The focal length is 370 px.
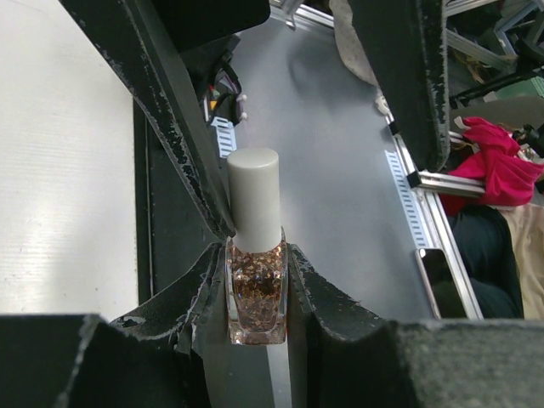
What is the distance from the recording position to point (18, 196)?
371mm

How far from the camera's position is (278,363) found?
0.434 metres

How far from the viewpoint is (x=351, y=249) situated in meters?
0.582

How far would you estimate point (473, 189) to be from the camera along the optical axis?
81.5 centimetres

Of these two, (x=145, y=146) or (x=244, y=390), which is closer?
(x=244, y=390)

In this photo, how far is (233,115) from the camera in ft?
1.858

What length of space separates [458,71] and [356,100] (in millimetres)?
3357

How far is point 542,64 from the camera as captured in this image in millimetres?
2846

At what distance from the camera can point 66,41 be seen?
1.575ft

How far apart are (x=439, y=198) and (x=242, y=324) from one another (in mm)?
773

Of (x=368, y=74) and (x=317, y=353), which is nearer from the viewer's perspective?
(x=317, y=353)

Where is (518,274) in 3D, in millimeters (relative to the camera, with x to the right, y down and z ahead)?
(560, 162, 845)

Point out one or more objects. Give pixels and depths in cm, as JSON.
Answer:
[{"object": "small polish bottle", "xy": [256, 297], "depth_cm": 12.3}]

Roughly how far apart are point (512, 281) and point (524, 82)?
291.4 centimetres

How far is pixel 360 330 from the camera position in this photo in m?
0.070

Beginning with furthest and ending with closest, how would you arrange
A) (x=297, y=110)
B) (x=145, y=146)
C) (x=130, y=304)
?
(x=297, y=110) → (x=145, y=146) → (x=130, y=304)

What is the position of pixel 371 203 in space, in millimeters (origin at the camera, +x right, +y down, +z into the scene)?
(174, -1, 654)

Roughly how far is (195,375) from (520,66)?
12.192 feet
